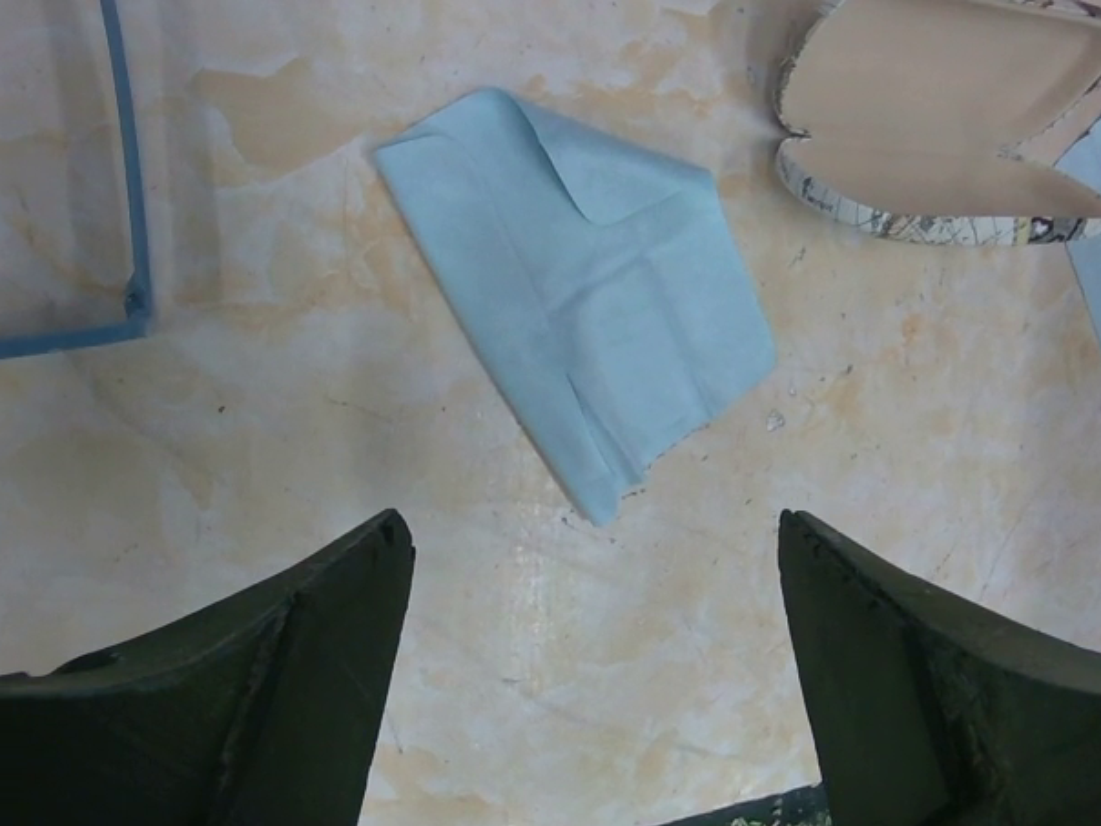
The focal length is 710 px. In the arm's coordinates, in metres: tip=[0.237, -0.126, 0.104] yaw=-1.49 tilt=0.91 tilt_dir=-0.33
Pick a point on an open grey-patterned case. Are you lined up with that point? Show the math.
Open grey-patterned case: at (945, 108)
Going straight down, the gripper lands at: (471, 482)
Error right in the image ≈ 0.208 m
Error up in the image ≈ 0.150 m
Image right, in the arm's axes = (cos(yaw), sin(yaw)) = (cos(-1.49), sin(-1.49)) = (0.081, -0.997)
Image up, in the arm's axes = (-sin(yaw), cos(yaw)) = (0.997, 0.081)
Move = error right · image right + error up · image up = 0.208 · (0.081, -0.997) + 0.150 · (0.997, 0.081) = (0.166, -0.195) m
Target = tip + move = (0.237, -0.126) + (0.166, -0.195) = (0.403, -0.321) m
Length of the move = √(0.166² + (-0.195)²) = 0.256 m
Lined up (within 0.02 m)? 0.256 ≥ 0.02, so no
